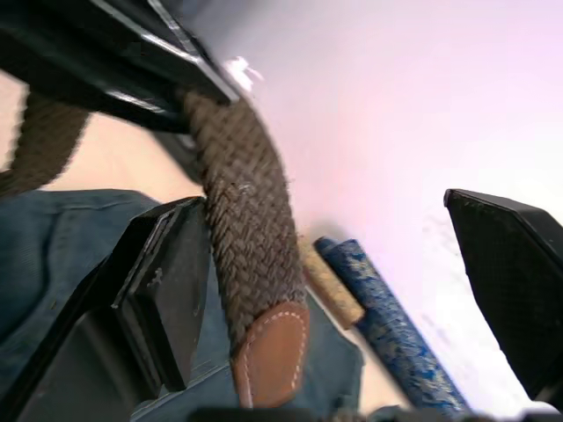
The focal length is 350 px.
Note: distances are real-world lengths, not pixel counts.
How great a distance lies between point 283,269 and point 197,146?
4.8 centimetres

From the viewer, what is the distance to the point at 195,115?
0.089 meters

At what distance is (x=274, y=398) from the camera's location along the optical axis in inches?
4.85

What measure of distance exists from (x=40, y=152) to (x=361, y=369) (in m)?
0.447

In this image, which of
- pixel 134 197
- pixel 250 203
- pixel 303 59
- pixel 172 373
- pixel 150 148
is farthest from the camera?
pixel 303 59

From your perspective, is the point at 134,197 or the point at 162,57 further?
the point at 134,197

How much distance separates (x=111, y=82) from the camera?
7.5 centimetres

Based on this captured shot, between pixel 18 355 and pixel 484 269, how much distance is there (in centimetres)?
17.6

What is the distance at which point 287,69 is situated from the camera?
30.45 inches

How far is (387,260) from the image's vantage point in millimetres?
617

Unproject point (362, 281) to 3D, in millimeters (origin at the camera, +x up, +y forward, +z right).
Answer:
(-123, 569, 132)

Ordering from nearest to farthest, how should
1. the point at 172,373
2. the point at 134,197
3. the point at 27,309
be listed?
the point at 172,373, the point at 27,309, the point at 134,197

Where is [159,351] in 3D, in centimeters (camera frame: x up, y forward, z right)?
(-2.7, 6.4, -2.3)

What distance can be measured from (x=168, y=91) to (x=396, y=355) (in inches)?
21.89

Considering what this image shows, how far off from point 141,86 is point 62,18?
0.063 ft

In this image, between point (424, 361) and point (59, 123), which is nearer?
point (59, 123)

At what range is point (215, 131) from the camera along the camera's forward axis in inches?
3.68

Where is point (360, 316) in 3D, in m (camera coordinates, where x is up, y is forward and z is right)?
(-0.174, 0.545, 0.123)

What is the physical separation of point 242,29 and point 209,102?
83.4 centimetres

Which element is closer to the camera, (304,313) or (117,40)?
(117,40)

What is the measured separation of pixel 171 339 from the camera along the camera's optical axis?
0.211 ft

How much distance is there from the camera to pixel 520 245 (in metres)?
0.068

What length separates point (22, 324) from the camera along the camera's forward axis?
15.4cm
